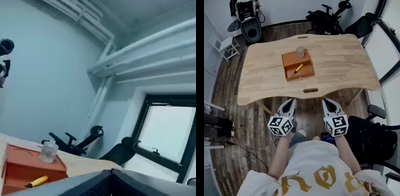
The distance between the lens and the surface at (29,125) is two hundred thirteen centimetres.
The camera is separated from the box at (22,169) by thirty-seven centimetres.
The distance from the camera to the surface at (70,12) is two hundred fifteen centimetres.
Comparing the surface at (152,163) and the surface at (104,39), the more distant object is the surface at (104,39).
The camera sees the surface at (187,98) at a depth of one hundred thirty-seven centimetres.
